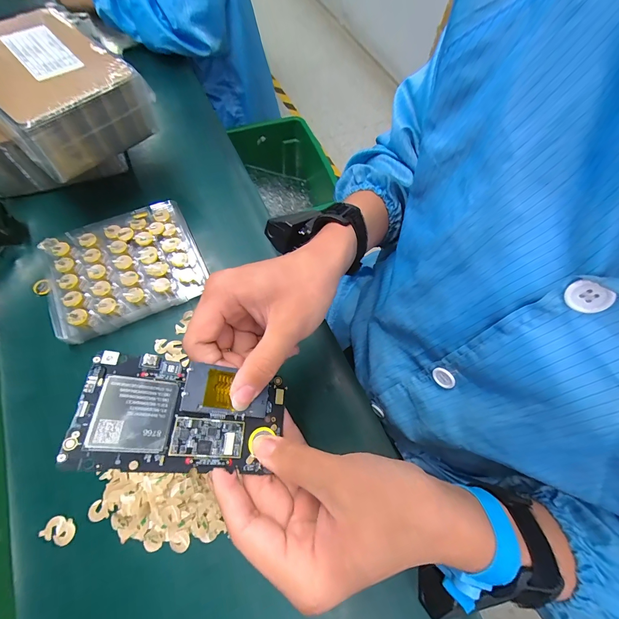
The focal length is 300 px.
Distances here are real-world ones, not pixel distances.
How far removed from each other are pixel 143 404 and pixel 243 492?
0.269ft

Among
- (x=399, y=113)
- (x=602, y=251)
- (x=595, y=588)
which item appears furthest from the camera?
(x=399, y=113)

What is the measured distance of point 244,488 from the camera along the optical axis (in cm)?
19.3

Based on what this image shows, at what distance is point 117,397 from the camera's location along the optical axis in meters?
0.178

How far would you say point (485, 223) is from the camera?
19.9 centimetres

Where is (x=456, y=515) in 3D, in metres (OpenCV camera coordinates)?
(0.085, 0.119, 0.174)

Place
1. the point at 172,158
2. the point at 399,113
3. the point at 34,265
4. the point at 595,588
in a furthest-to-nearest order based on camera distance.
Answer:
the point at 172,158 → the point at 34,265 → the point at 399,113 → the point at 595,588

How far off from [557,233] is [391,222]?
17.9 cm

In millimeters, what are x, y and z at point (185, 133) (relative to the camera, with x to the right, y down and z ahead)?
(-228, -322, 548)

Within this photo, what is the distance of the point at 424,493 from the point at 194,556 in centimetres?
23.4

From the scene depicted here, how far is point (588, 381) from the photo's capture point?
0.531 feet

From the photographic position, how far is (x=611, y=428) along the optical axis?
15.7 cm

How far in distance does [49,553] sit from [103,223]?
1.158 ft

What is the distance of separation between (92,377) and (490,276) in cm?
25.9

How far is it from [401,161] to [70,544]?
0.502 m

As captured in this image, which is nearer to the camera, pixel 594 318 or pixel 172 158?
pixel 594 318

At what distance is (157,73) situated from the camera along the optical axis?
53.8 centimetres

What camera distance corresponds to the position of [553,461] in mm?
198

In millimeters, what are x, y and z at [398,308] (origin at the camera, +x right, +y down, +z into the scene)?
(88, -1, 294)

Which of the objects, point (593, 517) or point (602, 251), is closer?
point (602, 251)

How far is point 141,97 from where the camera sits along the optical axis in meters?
0.357

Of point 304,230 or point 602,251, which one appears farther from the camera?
point 304,230

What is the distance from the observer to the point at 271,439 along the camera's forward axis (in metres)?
0.201
